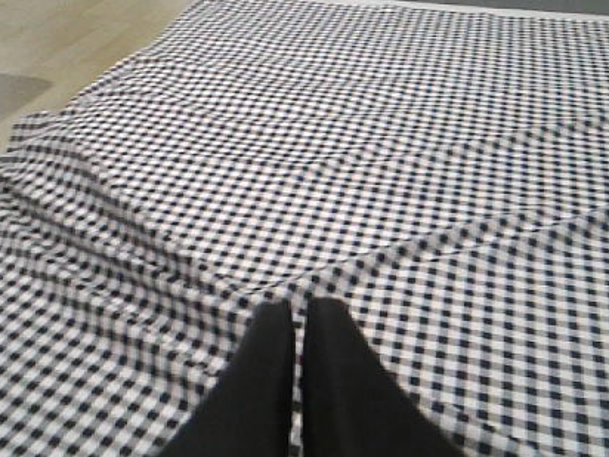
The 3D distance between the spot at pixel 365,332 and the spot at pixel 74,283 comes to 1.0 ft.
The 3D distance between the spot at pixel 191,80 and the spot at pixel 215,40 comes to 0.6 ft.
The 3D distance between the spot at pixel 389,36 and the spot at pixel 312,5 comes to 0.8 ft.
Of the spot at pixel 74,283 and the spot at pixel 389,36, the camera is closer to the spot at pixel 74,283.
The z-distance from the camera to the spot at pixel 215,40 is 4.6 ft.
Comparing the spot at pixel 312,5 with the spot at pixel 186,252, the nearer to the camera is the spot at pixel 186,252.
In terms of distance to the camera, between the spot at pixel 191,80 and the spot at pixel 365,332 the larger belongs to the spot at pixel 191,80.
